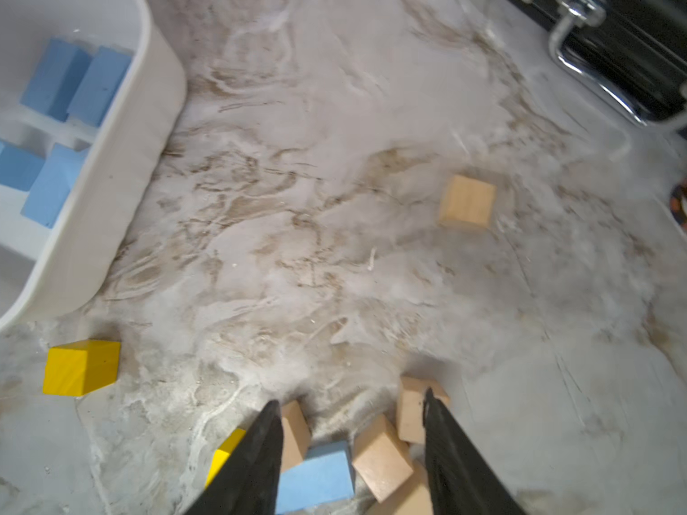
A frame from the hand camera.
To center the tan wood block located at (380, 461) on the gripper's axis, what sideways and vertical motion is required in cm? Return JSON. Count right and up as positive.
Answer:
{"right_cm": 1.6, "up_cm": -11.5}
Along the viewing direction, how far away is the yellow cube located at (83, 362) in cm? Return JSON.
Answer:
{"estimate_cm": 21.1}
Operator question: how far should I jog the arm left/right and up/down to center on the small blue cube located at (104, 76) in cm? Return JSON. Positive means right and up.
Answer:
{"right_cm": -21.0, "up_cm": 9.2}
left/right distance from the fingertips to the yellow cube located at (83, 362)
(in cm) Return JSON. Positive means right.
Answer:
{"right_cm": -19.1}
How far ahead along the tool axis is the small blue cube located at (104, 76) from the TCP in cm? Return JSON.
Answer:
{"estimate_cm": 21.8}
